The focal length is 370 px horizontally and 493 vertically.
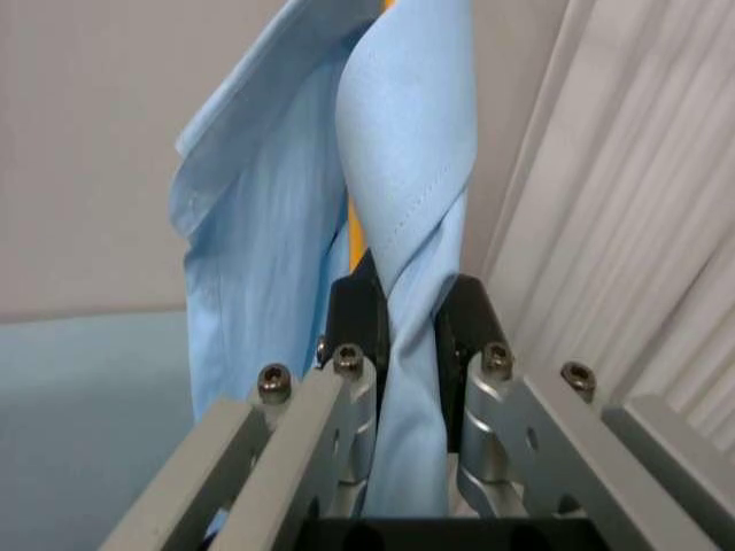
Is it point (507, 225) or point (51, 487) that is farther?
point (507, 225)

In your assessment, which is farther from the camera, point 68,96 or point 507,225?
point 507,225

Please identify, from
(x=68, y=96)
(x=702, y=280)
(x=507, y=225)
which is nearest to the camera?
(x=68, y=96)

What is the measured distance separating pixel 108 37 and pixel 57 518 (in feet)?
2.06

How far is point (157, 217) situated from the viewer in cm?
61.7

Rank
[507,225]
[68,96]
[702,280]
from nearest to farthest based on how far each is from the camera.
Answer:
[68,96] → [702,280] → [507,225]

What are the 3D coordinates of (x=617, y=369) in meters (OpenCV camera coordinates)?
(0.423, 0.118, 0.614)

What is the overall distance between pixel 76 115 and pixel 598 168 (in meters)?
0.83

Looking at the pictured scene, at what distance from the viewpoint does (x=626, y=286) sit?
0.59 meters

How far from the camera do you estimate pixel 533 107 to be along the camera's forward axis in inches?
29.40

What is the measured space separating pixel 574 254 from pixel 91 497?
94.6 centimetres

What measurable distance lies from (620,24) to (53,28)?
843 millimetres

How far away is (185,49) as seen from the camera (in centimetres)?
52.4

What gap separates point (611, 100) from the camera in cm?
62.9

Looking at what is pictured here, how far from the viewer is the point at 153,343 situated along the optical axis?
630 mm

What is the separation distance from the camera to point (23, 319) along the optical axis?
61.6cm

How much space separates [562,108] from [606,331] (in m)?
0.33

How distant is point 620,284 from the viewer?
60.5 centimetres

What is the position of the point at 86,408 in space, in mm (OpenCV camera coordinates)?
(-451, 162, 595)

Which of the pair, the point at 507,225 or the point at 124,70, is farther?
the point at 507,225

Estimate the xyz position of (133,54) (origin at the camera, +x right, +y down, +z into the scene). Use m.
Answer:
(-0.319, -0.229, 0.509)

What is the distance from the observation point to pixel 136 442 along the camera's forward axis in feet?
2.13

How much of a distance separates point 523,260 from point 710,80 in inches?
14.63
